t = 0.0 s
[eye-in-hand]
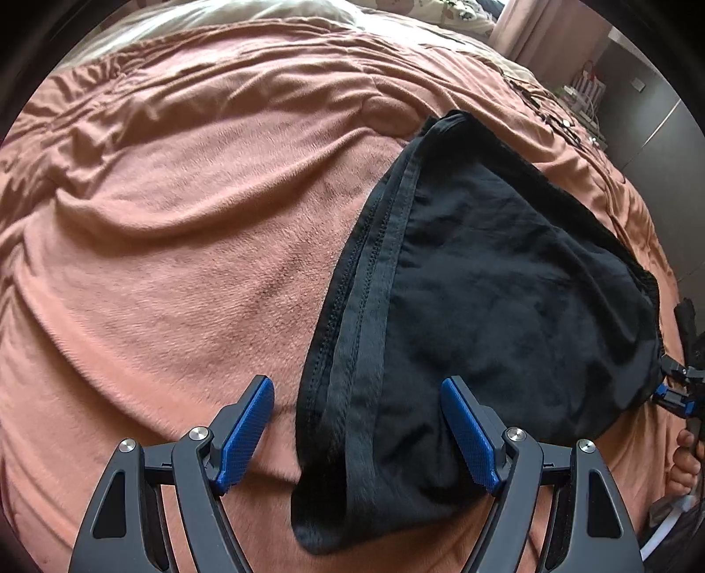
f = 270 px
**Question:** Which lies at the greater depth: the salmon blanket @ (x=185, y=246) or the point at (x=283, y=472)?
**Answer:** salmon blanket @ (x=185, y=246)

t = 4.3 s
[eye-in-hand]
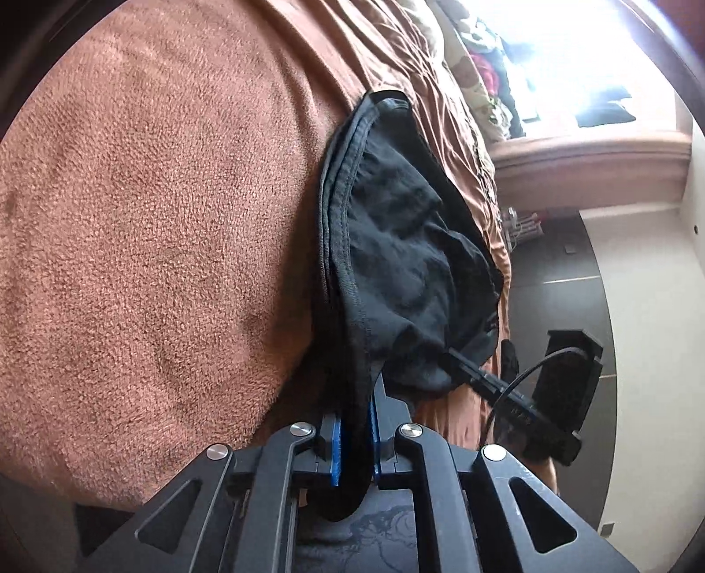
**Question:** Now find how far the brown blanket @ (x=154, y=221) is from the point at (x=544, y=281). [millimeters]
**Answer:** 2013

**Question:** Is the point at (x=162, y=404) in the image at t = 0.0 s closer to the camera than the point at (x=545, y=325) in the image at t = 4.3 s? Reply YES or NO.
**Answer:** YES

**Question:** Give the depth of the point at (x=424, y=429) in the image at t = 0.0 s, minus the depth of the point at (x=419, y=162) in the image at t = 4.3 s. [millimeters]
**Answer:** -127

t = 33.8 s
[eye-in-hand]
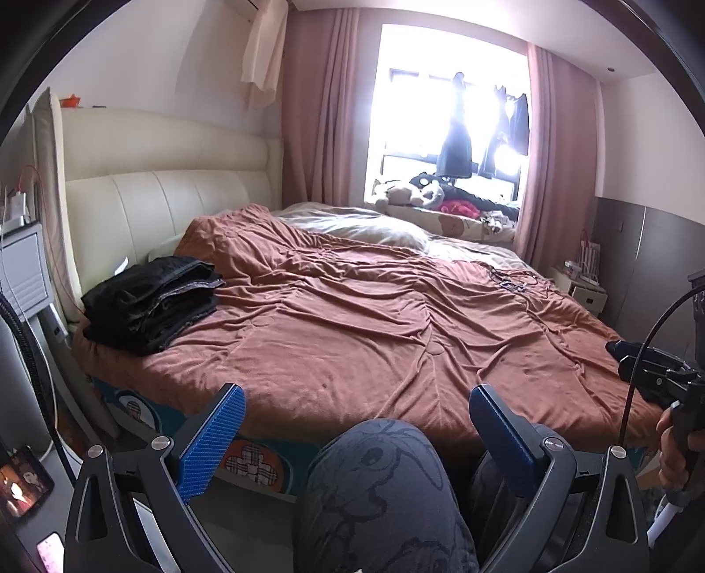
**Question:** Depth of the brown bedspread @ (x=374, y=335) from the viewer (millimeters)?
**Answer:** 580

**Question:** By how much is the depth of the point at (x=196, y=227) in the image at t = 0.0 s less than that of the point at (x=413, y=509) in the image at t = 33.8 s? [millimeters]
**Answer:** 49

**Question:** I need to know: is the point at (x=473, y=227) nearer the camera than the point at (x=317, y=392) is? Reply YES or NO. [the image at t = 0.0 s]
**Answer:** NO

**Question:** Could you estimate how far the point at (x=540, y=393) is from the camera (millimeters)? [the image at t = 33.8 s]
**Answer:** 420

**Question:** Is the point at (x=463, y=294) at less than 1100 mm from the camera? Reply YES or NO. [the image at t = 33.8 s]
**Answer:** YES

